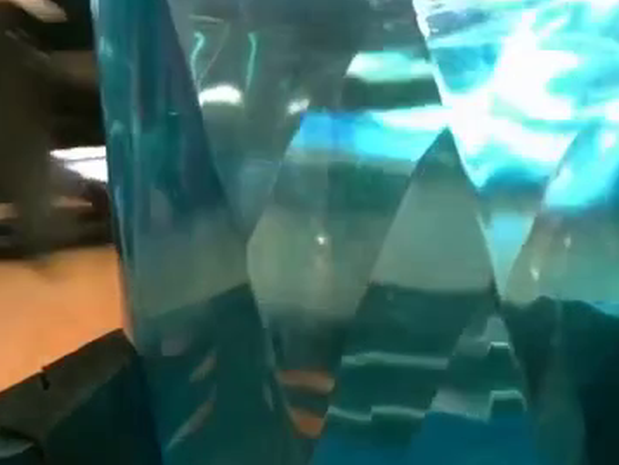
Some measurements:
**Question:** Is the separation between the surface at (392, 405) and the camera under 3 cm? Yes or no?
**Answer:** no

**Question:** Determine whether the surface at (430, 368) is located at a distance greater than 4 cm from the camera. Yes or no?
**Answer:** yes

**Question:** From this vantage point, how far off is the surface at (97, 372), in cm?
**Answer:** Somewhere near 7.4 cm.

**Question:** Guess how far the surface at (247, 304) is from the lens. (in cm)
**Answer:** Estimated at 7.5 cm.

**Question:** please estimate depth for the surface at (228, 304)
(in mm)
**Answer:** 76 mm from the camera.

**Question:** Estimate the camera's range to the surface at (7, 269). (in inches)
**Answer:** 23.0 in from the camera.

